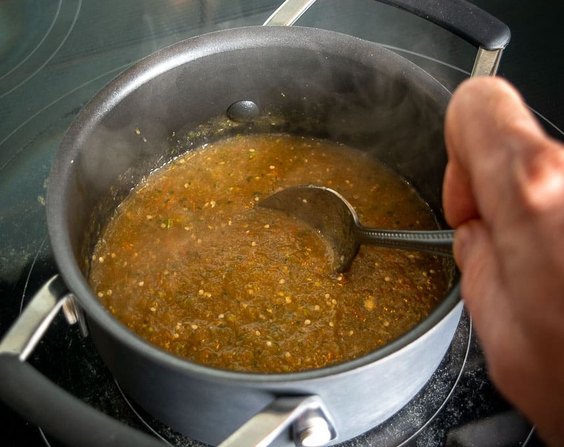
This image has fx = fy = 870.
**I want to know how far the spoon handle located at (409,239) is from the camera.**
15.2 in.

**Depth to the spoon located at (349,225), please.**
18.3 in.

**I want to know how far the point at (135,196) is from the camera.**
20.5 in.

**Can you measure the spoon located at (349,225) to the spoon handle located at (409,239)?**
3.2 in.

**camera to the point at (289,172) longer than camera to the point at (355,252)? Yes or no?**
Yes.

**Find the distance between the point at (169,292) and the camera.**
18.2 in.

